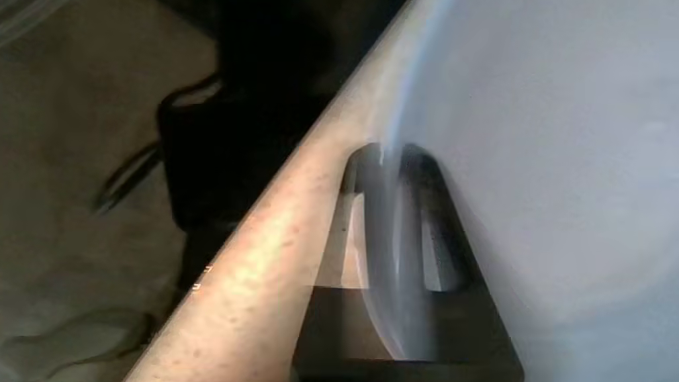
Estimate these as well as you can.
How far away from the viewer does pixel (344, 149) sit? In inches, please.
Approximately 5.1 inches.

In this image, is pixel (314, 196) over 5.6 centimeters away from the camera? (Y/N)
Y

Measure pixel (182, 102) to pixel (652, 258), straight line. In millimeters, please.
I get 182 millimeters.

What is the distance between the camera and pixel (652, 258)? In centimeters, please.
The depth is 16.9 centimeters.

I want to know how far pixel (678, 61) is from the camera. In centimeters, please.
14.3 centimeters.

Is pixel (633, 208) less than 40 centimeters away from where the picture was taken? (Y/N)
Y

